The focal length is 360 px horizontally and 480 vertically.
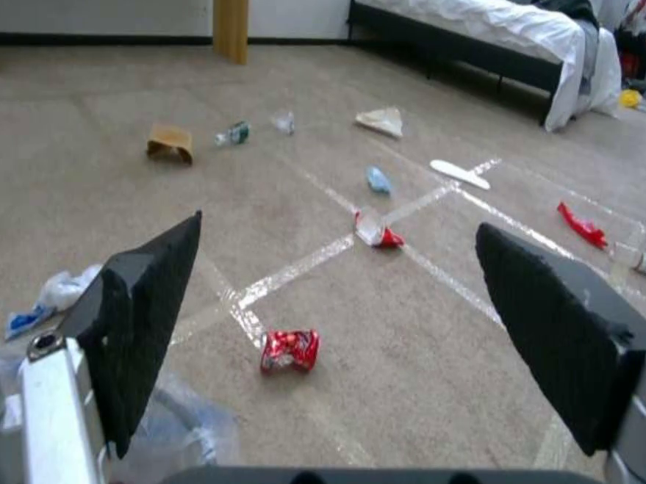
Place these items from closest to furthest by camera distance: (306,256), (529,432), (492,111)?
1. (529,432)
2. (306,256)
3. (492,111)

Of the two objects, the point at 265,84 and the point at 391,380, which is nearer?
the point at 391,380

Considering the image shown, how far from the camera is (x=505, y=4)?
2.802 meters

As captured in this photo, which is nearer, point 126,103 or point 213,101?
point 126,103

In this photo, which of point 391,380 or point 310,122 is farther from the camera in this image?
point 310,122

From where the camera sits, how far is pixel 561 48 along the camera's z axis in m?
2.540

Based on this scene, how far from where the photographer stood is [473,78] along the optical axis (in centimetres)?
364.4

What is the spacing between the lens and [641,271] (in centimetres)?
129.8

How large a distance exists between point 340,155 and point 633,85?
5649 millimetres

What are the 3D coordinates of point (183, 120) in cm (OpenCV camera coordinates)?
(-60.3, -39.7, 153.7)

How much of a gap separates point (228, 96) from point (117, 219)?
1.049m

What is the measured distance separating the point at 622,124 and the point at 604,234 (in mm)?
2445

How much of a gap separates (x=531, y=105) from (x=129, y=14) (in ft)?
10.449

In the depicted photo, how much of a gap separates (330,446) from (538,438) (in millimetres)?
423

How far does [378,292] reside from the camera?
0.955 meters

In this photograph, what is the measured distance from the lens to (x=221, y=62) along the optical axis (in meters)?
2.339

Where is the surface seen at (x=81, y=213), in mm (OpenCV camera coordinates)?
(-655, -59, 957)

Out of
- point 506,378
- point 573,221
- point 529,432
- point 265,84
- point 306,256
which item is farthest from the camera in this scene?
point 265,84

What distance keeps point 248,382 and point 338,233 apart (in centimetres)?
51.6

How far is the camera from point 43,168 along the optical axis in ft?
3.542

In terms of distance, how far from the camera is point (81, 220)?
0.937 metres

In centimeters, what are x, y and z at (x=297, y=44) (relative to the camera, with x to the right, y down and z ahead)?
(-22.9, -134.2, 323.3)

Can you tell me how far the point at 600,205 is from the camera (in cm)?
171.1
